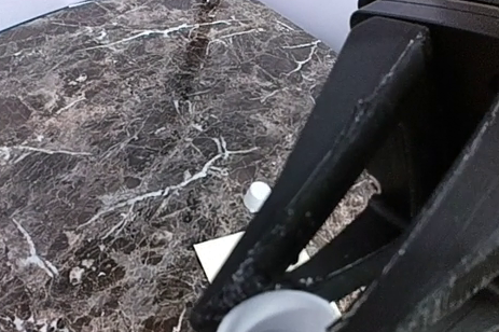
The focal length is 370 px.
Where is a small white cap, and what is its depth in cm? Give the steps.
Position in the image: (255, 188)
Endpoints: (248, 209), (263, 183)
Size in pixels = √((263 − 248)² + (209 − 183)²) = 30 px
Physical size ≈ 3.1 cm
Distance from the camera = focal length × physical size ÷ size in pixels = 370 × 3.1 ÷ 30 = 38.2 cm
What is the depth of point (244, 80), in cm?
51.3
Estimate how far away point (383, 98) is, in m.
0.071
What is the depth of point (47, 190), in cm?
30.9
